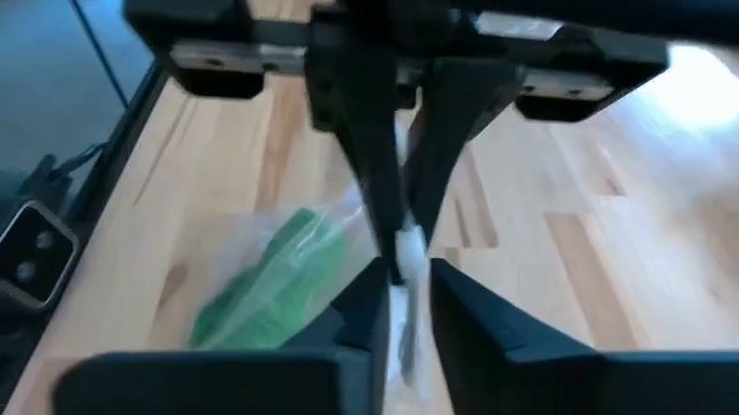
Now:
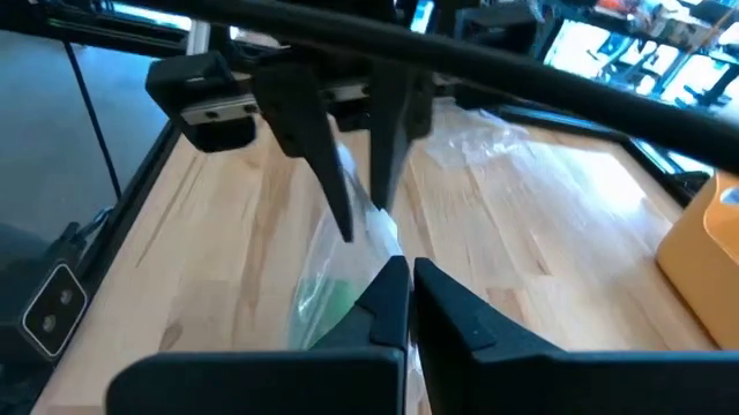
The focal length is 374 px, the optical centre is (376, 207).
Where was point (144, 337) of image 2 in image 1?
[145, 282]
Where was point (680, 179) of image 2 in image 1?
out of view
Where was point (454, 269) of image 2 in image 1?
[504, 191]
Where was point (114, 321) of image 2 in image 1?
[113, 264]
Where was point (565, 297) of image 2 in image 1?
[643, 221]
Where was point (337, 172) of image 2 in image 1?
moved
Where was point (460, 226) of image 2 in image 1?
[510, 141]
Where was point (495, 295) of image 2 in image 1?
[555, 221]
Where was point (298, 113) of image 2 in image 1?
moved
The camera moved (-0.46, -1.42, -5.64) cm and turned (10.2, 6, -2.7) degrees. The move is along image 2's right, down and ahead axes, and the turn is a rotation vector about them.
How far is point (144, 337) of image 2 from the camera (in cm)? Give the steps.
Same point in image 1: (145, 282)
Lens distortion: small
With the camera's turn undone = (145, 282) rotated by (-10.2, -6, 2.7) degrees = (67, 350)
Disparity in x = 67 - 144 = -77 px
Pixels from centre = 67 - 376 = -309 px
Depth = (focal length × move right - pixels from centre × move ahead) / disparity = (374 × (-0.46) - (-309) × (-5.64)) / (-77) = (-172.04 - 1742.76) / (-77) = -1914.8 / (-77) = 24.9 cm
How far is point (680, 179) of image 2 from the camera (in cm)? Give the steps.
Same point in image 1: out of view, so can't triangulate
Depth ≈ 61.1 cm
